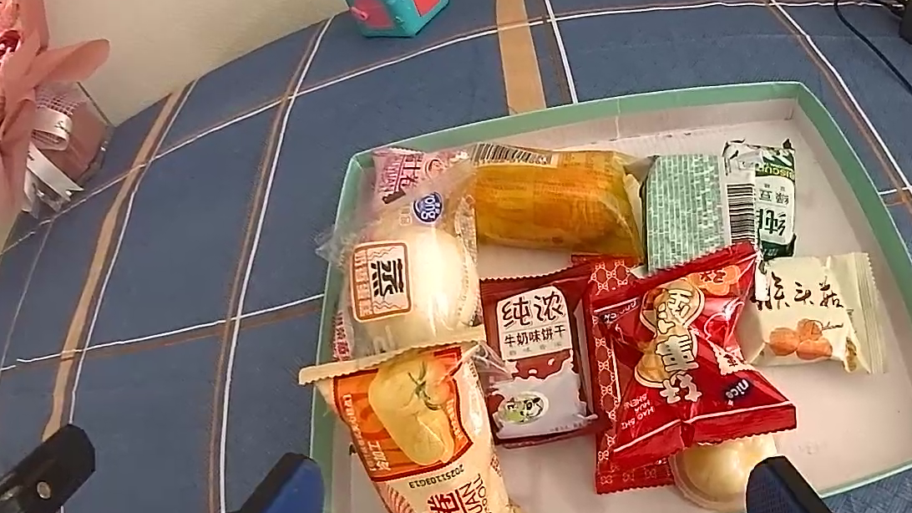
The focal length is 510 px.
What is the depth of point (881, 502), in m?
0.175
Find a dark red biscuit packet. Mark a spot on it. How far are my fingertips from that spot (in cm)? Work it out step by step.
Where the fingertips would meet: pixel (534, 447), depth ≈ 12.9 cm
Dark red biscuit packet: pixel (532, 316), depth ≈ 22.5 cm
Forward = object depth - fingertip depth = 22.5 - 12.9 = 9.6 cm
Right of the fingertips ≈ 0.0 cm
Down from the fingertips ≈ -3.2 cm
Total distance = √(forward² + right² + down²) = √(9.6² + 0.0² + (-3.2)²) = 10.1 cm
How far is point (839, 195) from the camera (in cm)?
25.0
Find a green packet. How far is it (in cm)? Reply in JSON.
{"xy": [704, 203], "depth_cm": 21.0}
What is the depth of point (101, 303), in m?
0.337
